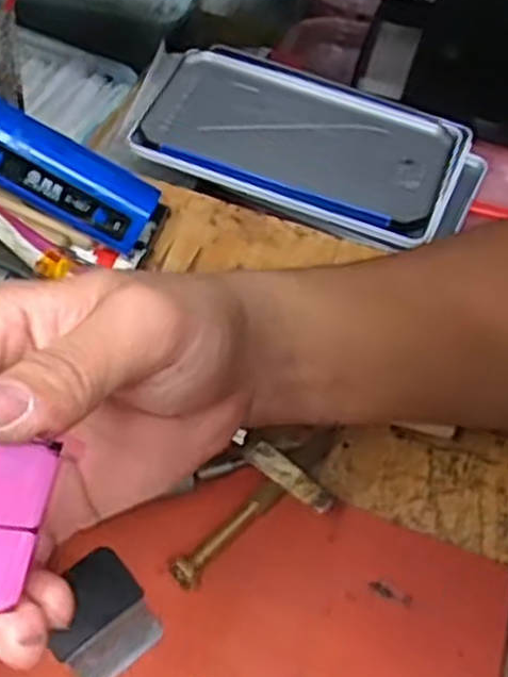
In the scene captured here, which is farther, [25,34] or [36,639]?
[25,34]

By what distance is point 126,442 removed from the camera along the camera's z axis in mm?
286

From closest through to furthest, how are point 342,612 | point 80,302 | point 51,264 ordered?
point 80,302 → point 342,612 → point 51,264

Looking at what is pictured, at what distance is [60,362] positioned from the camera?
0.732 feet

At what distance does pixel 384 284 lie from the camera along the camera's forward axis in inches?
13.41

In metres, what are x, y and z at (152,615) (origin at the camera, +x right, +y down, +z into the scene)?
(-0.039, 0.105, 0.338)

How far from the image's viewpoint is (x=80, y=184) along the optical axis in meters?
0.41

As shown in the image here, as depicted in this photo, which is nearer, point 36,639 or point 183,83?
point 36,639

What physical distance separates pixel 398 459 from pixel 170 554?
111 millimetres

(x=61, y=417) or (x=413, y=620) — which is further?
(x=413, y=620)

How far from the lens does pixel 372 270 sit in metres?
0.35

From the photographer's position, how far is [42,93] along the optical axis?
2.155ft

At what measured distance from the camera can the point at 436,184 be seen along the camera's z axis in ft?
1.63

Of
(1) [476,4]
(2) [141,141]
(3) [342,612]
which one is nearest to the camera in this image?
(3) [342,612]

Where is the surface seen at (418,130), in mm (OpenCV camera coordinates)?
(100, -127, 520)

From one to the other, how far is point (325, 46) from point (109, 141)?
17.0 centimetres

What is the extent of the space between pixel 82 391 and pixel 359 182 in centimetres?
31.4

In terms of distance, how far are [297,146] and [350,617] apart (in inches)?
10.83

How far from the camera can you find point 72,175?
0.41m

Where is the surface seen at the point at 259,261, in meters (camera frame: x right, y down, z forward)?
(0.003, -0.041, 0.453)

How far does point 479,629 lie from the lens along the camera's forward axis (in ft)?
1.16

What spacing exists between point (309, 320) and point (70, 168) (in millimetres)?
165

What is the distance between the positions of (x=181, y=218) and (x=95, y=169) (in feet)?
0.21
